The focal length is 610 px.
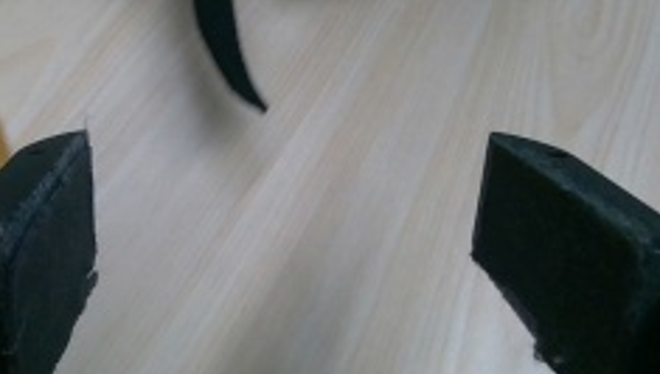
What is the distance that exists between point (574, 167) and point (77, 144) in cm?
7.3

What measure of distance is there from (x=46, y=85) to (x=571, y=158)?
0.156 meters

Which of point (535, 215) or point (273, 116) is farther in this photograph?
point (273, 116)

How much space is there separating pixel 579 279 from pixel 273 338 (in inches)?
3.59

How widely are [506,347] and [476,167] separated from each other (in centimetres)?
5.6

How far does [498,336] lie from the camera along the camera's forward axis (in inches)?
6.79

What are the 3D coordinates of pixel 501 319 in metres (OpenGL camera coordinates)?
(0.044, -0.035, -0.175)

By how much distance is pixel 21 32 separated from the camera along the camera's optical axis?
19.3 cm

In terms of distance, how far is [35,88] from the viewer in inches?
7.17

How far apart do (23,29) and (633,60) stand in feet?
0.730

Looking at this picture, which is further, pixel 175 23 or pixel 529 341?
pixel 175 23

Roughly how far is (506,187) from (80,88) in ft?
0.463

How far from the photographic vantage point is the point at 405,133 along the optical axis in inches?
7.97

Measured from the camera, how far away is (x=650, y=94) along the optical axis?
0.235 meters

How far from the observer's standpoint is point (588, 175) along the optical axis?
90 millimetres

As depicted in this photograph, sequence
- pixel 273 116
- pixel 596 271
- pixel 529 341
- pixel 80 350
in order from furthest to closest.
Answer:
pixel 273 116, pixel 529 341, pixel 80 350, pixel 596 271

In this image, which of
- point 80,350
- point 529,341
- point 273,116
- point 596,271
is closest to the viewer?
point 596,271

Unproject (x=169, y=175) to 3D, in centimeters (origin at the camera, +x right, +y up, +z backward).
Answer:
(-4.8, 0.3, -17.6)

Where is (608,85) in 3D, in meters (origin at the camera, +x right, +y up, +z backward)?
(0.098, 0.037, -0.233)

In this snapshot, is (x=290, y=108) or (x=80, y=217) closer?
(x=80, y=217)

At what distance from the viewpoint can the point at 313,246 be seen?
0.174m

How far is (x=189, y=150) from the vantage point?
0.598 ft

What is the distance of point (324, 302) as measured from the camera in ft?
0.547
